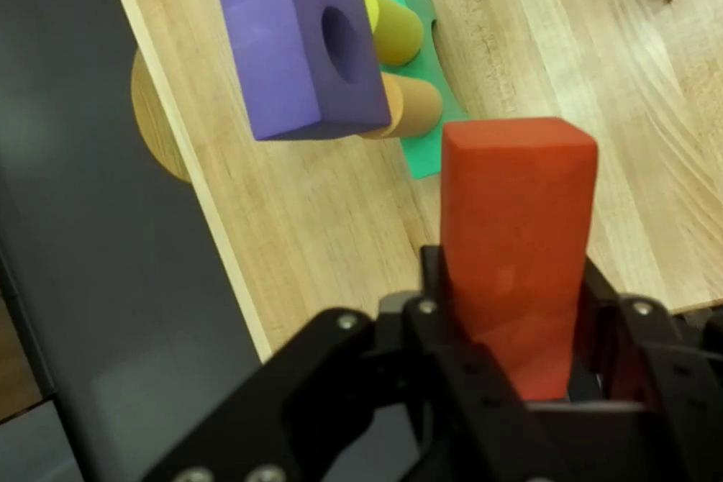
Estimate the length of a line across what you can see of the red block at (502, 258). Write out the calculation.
Physical span ≈ 3.8 cm
Edge pixels: (445, 258), (585, 259)
Span in the image = √((585 − 445)² + (259 − 258)²) = 140 px
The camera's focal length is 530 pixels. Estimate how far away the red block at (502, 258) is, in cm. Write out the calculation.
Depth = focal length × physical span / span in the image = 530 × 3.8 / 140 = 14.4 cm
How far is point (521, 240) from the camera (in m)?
0.142
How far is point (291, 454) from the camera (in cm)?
8.4
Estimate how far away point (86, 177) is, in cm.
204.4
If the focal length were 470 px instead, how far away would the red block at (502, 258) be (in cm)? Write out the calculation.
Depth = focal length × physical span / span in the image = 470 × 3.8 / 140 = 12.8 cm
